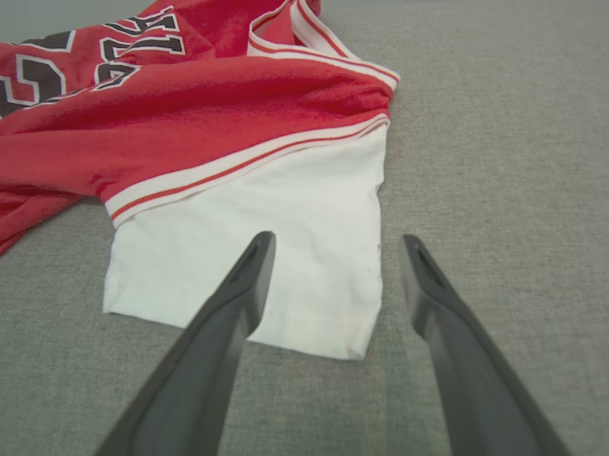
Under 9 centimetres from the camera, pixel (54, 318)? no
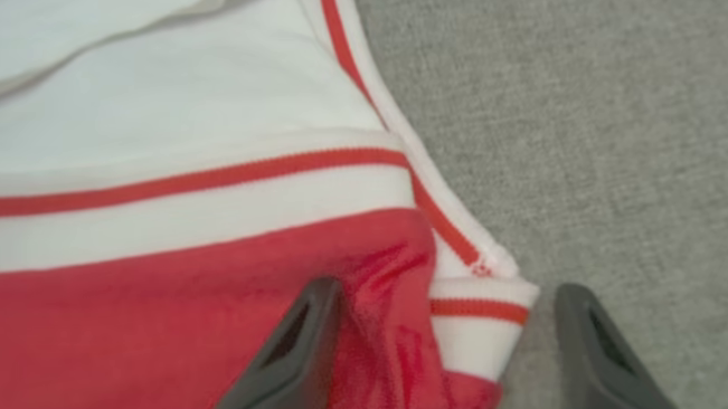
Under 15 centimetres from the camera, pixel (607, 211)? yes
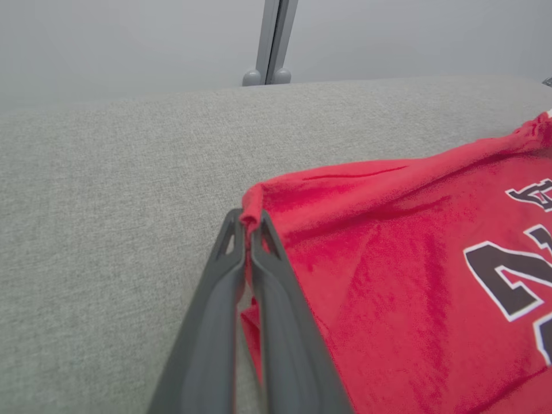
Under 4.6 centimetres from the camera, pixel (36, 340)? no
